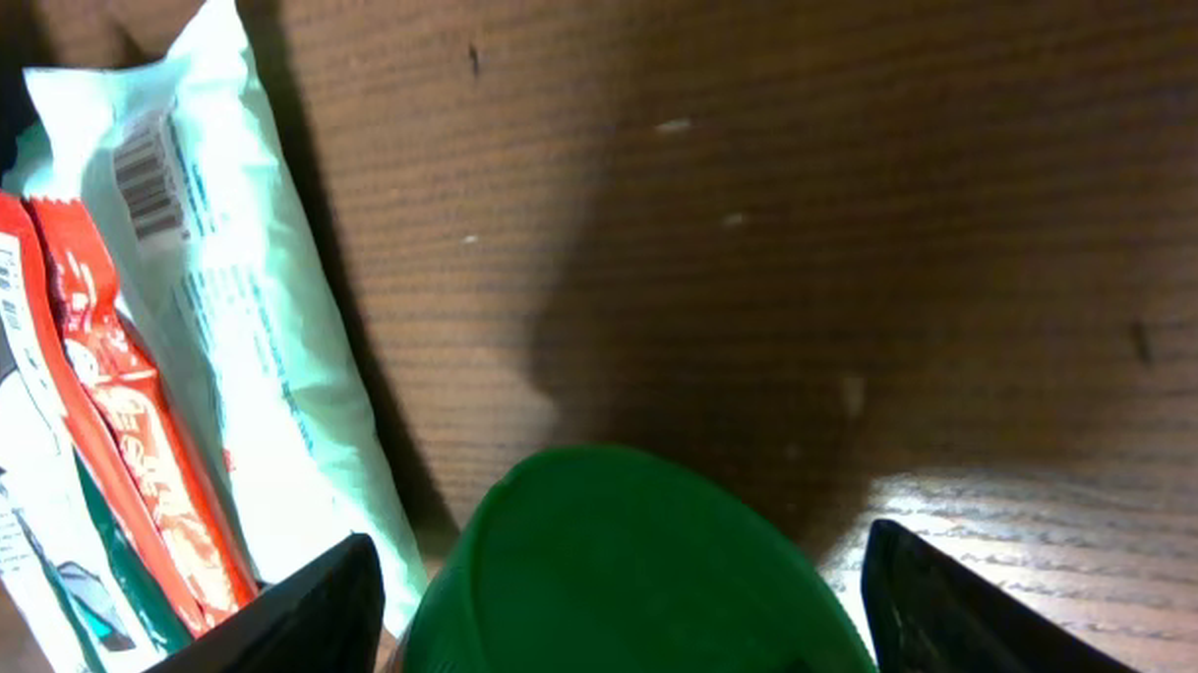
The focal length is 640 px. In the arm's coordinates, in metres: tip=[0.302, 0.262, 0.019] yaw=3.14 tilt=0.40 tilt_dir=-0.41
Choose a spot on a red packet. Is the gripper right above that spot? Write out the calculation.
Red packet: pixel (115, 370)
Going straight down, the gripper lands at: (608, 585)
Offset right in the image ≈ -0.088 m
Offset up in the image ≈ 0.027 m
Image right, in the arm's axes = (cos(yaw), sin(yaw)) = (cos(3.14), sin(3.14)) = (-1.000, 0.002)
Image up, in the arm's axes = (-sin(yaw), cos(yaw)) = (-0.002, -1.000)
Move = offset right × image right + offset up × image up = -0.088 × (-1.000, 0.002) + 0.027 × (-0.002, -1.000) = (0.088, -0.027) m
New position = tip + move = (0.302, 0.262) + (0.088, -0.027) = (0.390, 0.235) m
Length of the move = √(0.088² + (-0.027)²) = 0.092 m
Lined up (within 0.02 m)? 0.092 ≥ 0.02, so no
